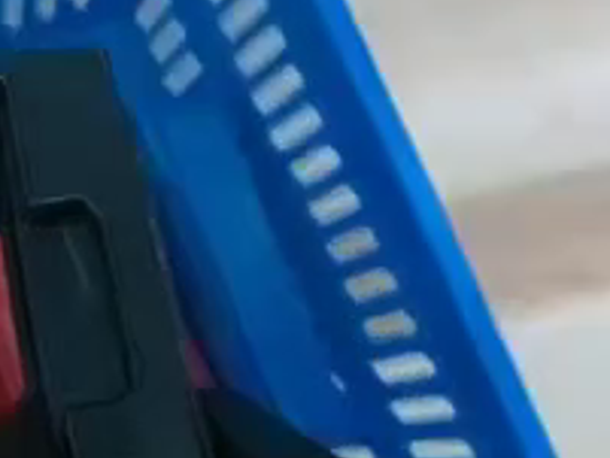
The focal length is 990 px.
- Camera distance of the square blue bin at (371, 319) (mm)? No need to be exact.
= 167
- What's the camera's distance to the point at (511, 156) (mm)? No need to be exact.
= 232
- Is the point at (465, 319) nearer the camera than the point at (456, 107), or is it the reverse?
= point at (465, 319)
